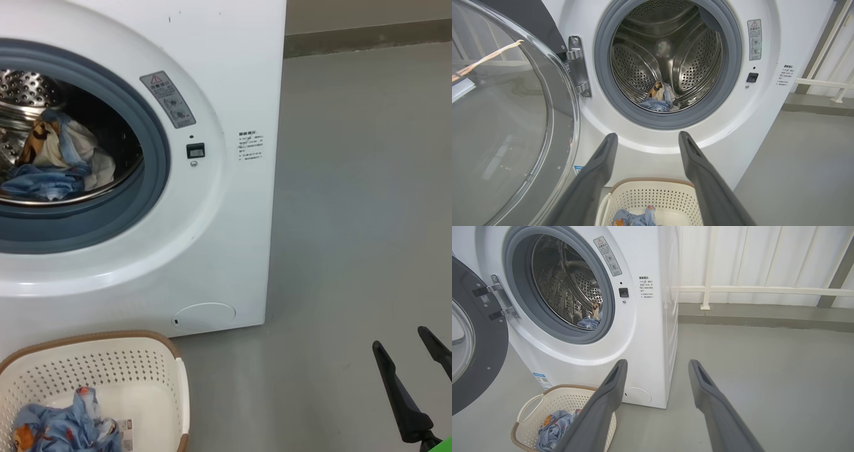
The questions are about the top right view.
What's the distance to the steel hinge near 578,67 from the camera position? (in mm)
306

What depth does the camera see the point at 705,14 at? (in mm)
289

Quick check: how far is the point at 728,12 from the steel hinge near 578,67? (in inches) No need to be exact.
12

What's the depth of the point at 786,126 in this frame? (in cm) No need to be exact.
91

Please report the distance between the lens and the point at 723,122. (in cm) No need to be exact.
39

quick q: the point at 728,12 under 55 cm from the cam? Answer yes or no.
yes

